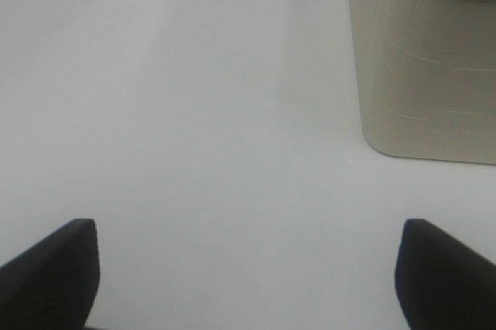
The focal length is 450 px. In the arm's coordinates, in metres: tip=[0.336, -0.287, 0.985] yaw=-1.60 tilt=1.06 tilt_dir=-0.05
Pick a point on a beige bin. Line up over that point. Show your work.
Beige bin: at (446, 70)
Going straight down, the gripper lands: below the image
Gap right in the image ≈ 0.160 m
Gap up in the image ≈ 0.204 m
Image right, in the arm's axes = (cos(yaw), sin(yaw)) = (cos(-1.60), sin(-1.60)) = (-0.029, -1.000)
Image up, in the arm's axes = (-sin(yaw), cos(yaw)) = (1.000, -0.029)
Move = gap right × image right + gap up × image up = 0.160 × (-0.029, -1.000) + 0.204 × (1.000, -0.029) = (0.199, -0.166) m
New position = tip + move = (0.336, -0.287) + (0.199, -0.166) = (0.535, -0.453) m
Distance to move = √(0.199² + (-0.166)²) = 0.259 m
Lined up before moving (within 0.02 m)? 0.259 ≥ 0.02, so no
